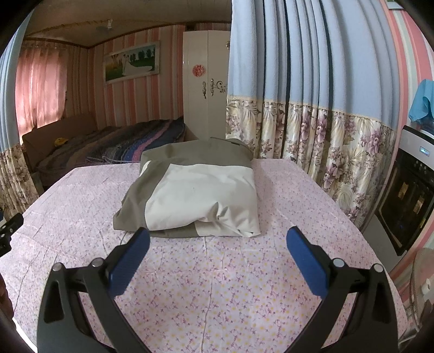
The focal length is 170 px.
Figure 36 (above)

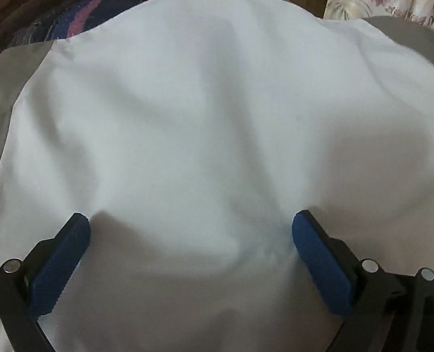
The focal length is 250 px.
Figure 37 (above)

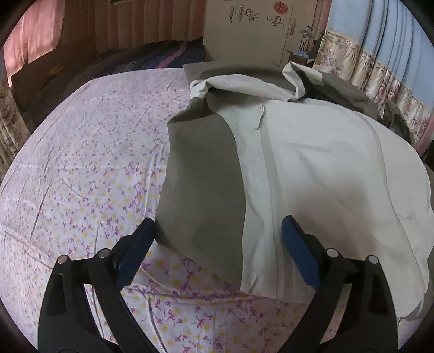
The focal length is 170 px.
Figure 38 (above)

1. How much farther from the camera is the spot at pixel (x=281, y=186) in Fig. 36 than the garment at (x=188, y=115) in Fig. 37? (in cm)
33.0 centimeters.
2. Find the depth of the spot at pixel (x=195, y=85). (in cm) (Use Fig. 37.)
14.0 centimeters.
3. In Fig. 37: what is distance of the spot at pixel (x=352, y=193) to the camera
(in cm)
11.6 centimeters.
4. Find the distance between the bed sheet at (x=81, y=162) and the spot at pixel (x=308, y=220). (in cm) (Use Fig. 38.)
25.3 centimeters.
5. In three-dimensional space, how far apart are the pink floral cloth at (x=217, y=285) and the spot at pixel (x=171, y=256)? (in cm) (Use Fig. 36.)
9.4 centimeters.
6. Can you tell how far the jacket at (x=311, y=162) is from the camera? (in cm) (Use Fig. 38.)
14.9 centimeters.
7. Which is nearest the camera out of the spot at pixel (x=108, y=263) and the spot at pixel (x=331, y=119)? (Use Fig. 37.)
The spot at pixel (x=108, y=263).
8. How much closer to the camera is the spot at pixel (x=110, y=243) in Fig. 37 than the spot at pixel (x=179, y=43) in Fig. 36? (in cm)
240.1 centimeters.
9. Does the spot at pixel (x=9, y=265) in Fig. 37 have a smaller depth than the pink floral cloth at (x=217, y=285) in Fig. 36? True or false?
True.
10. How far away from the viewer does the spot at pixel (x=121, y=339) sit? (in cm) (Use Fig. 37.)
8.6 centimeters.
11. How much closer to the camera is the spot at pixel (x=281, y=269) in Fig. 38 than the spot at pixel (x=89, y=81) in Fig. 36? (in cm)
248.0 centimeters.
